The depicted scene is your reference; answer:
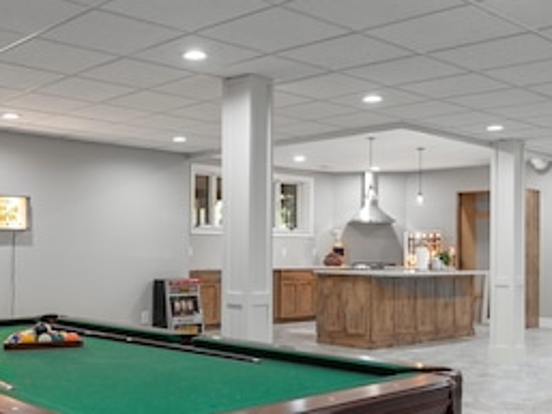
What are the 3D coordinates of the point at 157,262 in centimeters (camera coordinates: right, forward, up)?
(-138, 798, -65)

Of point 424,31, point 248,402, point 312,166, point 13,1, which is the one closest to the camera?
point 248,402

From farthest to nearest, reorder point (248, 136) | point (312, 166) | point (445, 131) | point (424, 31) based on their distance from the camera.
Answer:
point (312, 166), point (445, 131), point (248, 136), point (424, 31)

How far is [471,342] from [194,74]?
6120mm

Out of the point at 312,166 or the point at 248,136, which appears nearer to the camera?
the point at 248,136

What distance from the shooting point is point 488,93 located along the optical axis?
5.43 meters

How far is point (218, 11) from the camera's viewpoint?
11.3 ft

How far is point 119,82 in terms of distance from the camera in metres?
4.74

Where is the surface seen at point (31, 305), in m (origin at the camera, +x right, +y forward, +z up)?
(-2.47, 6.75, -1.00)

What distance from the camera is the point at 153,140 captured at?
733 cm

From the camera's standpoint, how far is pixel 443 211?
38.7 ft

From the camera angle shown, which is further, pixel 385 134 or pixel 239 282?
pixel 385 134

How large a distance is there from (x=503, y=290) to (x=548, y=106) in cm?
261

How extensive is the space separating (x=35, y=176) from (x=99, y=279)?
1.33 metres

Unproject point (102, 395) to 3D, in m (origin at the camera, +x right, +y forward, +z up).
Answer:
(-0.51, 1.99, -0.56)

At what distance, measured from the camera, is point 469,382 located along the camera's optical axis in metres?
6.37

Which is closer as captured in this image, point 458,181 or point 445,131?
point 445,131

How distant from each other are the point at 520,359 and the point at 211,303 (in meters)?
3.62

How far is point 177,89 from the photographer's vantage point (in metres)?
4.99

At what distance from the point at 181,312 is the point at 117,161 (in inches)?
72.3

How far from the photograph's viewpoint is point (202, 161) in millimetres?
9499

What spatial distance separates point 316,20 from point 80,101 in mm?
2400

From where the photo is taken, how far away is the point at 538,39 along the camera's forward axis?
4.09 metres
